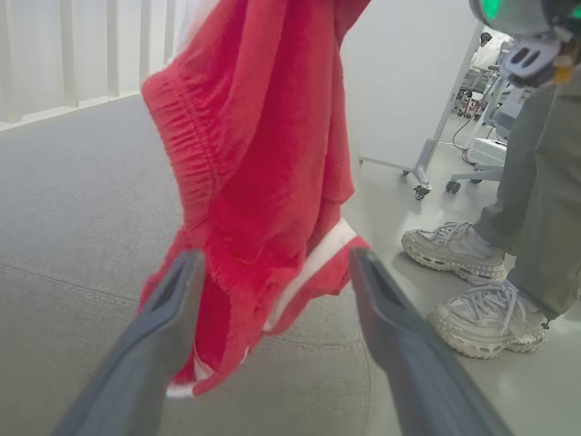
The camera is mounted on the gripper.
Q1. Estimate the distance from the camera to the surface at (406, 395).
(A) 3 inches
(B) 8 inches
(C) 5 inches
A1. A

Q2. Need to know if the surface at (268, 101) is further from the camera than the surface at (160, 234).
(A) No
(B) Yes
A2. A

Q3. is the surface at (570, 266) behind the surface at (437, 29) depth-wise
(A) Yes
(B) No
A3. B

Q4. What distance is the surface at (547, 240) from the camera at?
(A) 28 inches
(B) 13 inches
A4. A

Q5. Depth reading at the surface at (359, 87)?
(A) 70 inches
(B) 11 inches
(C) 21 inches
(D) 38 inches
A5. A

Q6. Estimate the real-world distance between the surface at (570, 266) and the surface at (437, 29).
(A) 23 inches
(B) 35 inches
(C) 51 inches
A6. C

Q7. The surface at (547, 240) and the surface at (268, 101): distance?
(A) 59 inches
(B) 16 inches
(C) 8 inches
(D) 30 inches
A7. D

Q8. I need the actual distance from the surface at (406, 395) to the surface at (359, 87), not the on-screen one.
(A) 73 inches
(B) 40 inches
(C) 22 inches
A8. A

